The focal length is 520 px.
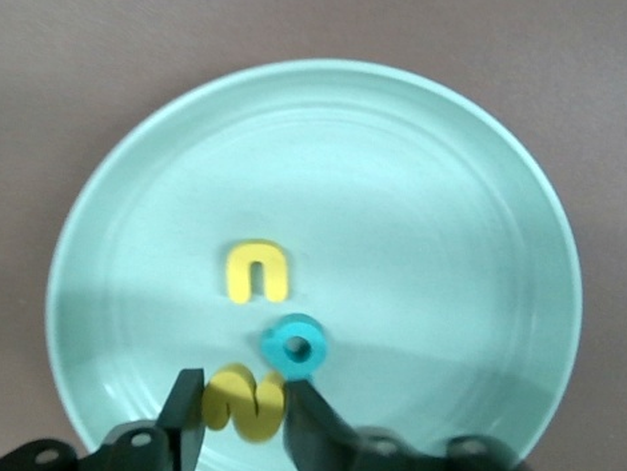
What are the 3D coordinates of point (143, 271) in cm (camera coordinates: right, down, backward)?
(-6.7, 1.4, -19.9)

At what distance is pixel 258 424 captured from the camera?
0.486 ft

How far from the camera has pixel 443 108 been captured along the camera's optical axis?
0.18 m

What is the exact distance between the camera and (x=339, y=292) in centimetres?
21.1

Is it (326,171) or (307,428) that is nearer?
(307,428)

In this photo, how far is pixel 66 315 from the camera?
0.19 m

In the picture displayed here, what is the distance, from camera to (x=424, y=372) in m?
0.22

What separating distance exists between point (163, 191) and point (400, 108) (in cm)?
9.3

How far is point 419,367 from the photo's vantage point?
22.1 centimetres

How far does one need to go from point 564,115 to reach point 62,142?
0.20 m

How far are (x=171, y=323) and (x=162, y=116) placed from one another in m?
0.08

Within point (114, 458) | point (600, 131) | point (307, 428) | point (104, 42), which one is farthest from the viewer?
point (600, 131)

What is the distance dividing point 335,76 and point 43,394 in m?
0.18

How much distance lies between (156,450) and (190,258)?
0.323 ft

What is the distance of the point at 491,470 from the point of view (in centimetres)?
11.0

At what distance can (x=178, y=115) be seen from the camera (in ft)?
0.57

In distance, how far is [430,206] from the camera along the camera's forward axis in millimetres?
204

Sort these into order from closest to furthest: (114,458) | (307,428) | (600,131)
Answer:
(114,458) < (307,428) < (600,131)

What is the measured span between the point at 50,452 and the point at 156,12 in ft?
0.49

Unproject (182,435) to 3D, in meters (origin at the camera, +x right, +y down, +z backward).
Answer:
(-0.032, 0.049, -0.126)

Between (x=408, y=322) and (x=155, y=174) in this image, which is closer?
(x=155, y=174)

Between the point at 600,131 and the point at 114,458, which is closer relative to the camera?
the point at 114,458

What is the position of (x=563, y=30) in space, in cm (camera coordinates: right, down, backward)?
(9.6, -7.9, -19.9)
